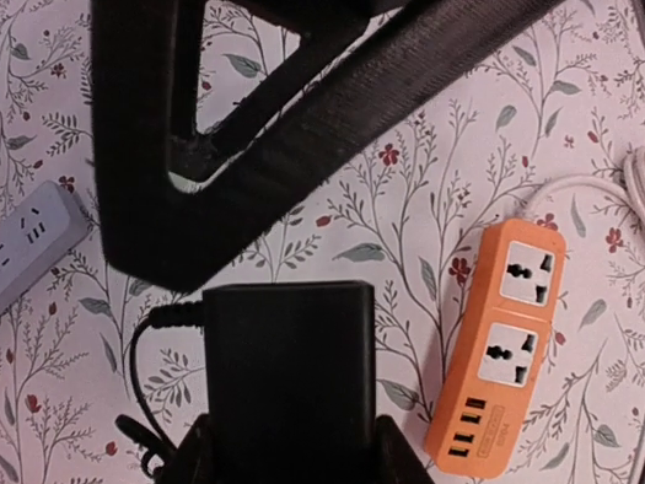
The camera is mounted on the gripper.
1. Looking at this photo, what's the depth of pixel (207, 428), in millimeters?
86mm
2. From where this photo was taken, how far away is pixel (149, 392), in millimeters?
254mm
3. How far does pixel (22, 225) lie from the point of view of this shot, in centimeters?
23.9cm
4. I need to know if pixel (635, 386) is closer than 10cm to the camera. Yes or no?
No
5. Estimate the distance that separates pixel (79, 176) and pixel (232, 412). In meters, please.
0.265m
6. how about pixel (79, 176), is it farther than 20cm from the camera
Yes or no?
Yes
